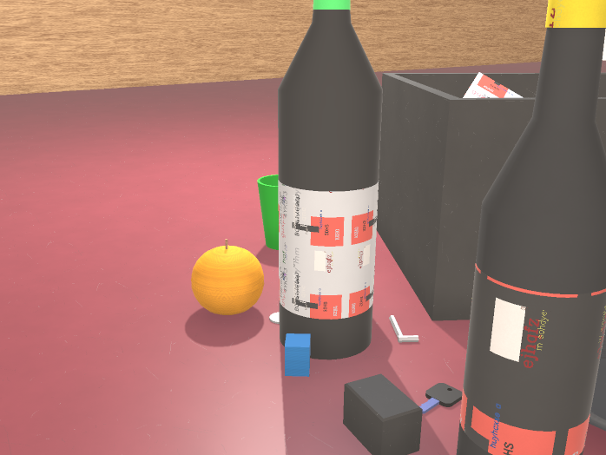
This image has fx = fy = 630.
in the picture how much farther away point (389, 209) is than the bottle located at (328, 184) Estimated 31.3 centimetres.
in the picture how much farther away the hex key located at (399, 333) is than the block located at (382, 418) Estimated 18.1 centimetres.
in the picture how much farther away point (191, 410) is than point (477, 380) Estimated 10.8 centimetres.
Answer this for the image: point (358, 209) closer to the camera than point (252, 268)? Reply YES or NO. YES
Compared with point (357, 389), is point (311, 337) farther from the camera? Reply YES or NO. YES
